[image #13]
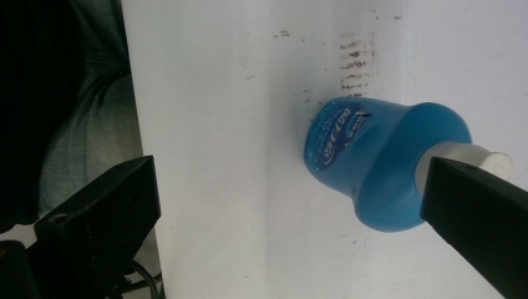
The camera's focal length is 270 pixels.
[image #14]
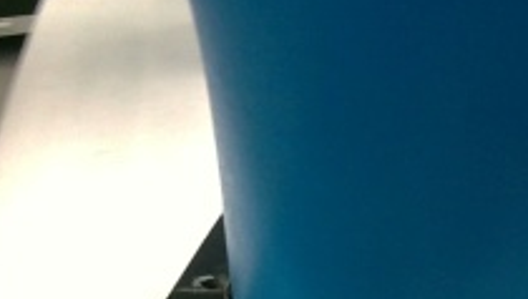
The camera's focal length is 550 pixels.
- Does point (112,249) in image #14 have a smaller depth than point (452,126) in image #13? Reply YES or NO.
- NO
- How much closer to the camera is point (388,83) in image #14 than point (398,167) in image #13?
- 0.115 m
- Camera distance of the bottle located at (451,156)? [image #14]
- 0.043 m
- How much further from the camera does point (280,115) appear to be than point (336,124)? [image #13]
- 0.066 m
